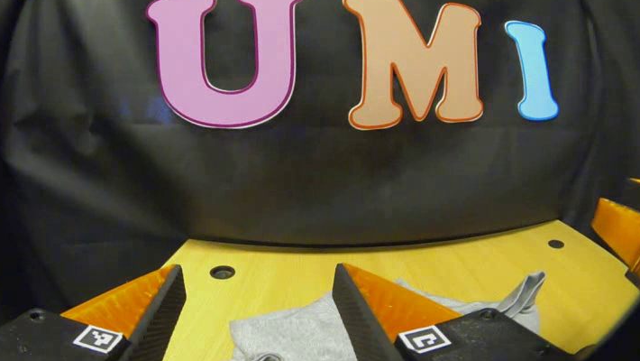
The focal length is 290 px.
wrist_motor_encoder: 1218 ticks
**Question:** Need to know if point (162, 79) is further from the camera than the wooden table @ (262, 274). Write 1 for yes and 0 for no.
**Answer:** 0

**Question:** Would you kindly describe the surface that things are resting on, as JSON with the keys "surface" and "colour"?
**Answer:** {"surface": "table", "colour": "light yellowish wood"}

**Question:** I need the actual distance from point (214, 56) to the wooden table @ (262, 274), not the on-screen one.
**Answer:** 47.7 centimeters

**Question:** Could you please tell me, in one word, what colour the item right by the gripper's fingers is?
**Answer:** Grey

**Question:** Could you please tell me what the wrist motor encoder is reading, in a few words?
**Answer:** 1218 ticks

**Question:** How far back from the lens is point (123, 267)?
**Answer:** 50.8 centimeters

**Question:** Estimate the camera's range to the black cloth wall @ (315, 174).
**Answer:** 48.5 centimeters

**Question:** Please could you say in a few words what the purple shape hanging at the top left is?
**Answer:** A letter U

